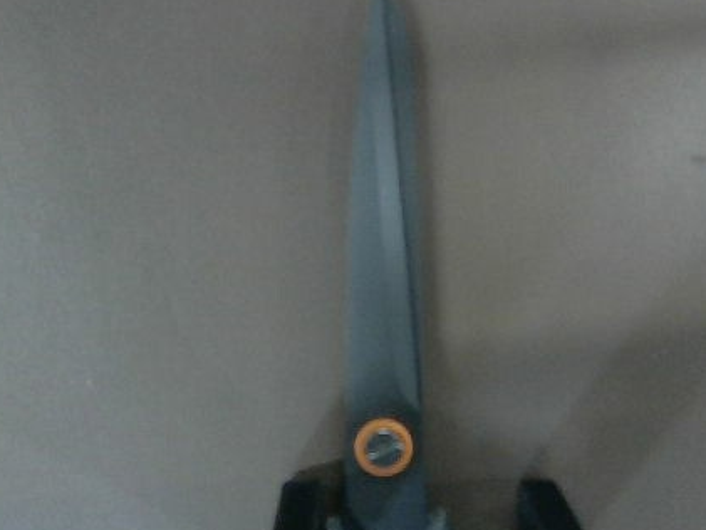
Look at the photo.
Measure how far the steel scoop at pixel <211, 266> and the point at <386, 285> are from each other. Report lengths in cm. Not in the image.
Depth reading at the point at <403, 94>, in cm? 14.0 cm.
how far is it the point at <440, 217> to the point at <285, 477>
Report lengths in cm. 6.0 cm.
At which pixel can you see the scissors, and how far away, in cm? <386, 262>, 14.3 cm
